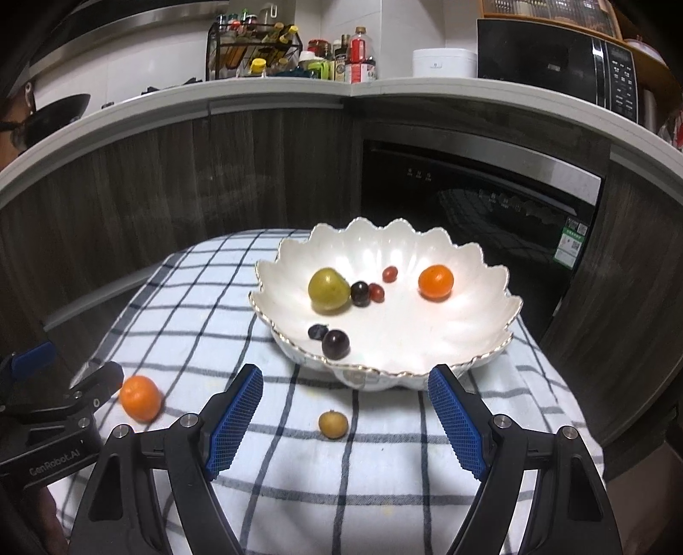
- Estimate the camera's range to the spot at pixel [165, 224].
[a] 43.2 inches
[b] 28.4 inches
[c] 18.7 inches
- c
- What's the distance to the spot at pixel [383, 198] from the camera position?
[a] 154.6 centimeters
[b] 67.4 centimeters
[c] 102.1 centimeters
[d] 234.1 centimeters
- b
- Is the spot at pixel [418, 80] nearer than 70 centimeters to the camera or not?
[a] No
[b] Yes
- b
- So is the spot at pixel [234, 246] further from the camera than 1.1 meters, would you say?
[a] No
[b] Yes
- a
